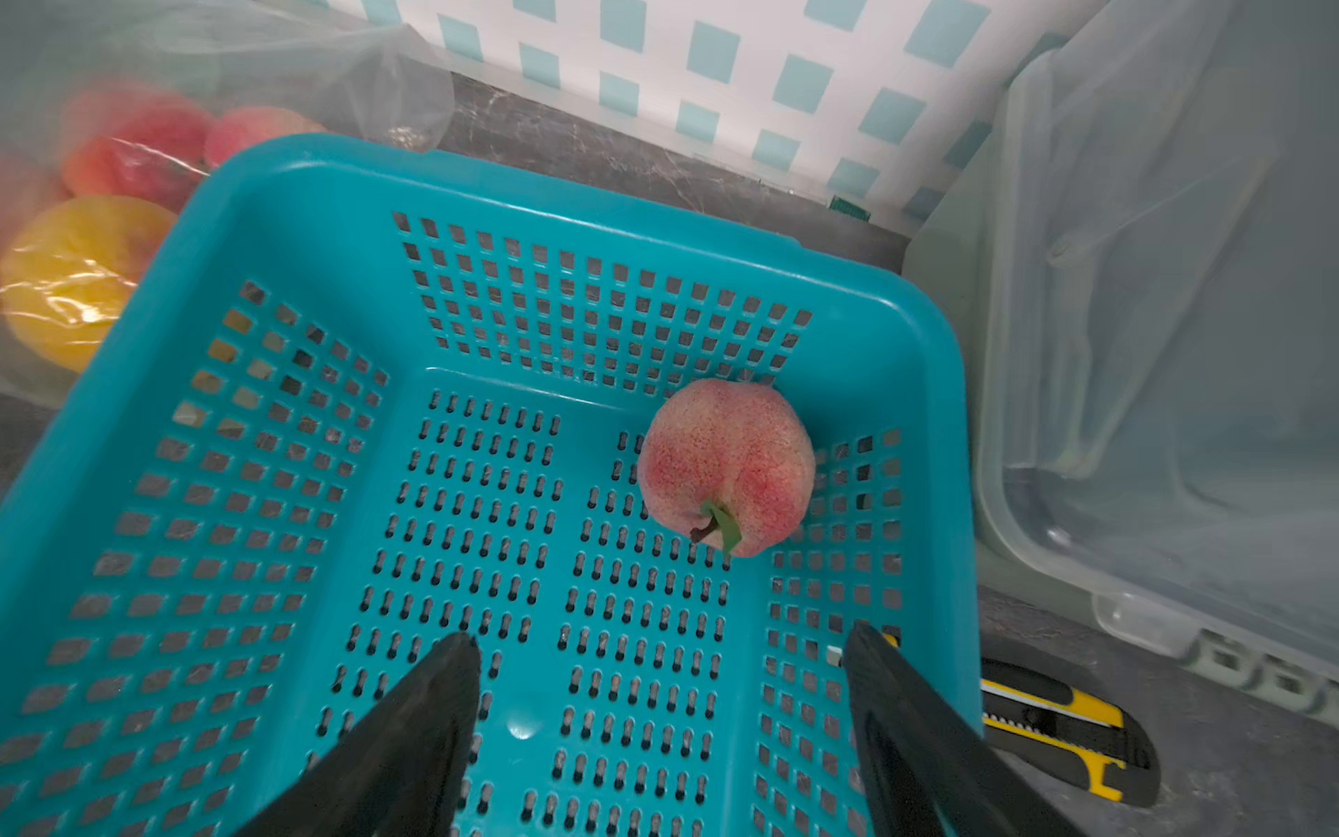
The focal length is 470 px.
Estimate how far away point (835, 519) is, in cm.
19.7
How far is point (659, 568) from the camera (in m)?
0.233
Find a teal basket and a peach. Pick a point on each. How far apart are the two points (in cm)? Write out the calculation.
Teal basket: at (290, 179), depth ~ 16.4 cm
Peach: at (728, 468), depth ~ 18.3 cm
Difference across the image ~ 18.4 cm
Depth difference = 18.3 - 16.4 = 1.9 cm
Straight-line distance = sqrt(difference across the image**2 + depth difference**2) = sqrt(18.4**2 + 1.9**2) = 18.5 cm
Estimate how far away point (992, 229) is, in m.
0.193
